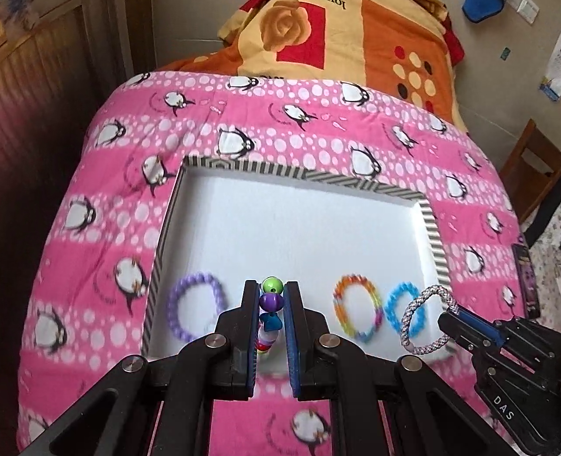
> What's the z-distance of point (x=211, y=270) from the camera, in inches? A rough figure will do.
about 11 inches
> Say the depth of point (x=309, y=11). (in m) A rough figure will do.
about 0.39 metres
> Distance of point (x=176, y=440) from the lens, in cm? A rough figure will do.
about 4 centimetres
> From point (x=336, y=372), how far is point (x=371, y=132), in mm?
about 407 millimetres
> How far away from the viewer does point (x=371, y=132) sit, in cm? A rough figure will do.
about 40 centimetres
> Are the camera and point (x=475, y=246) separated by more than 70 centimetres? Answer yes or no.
no
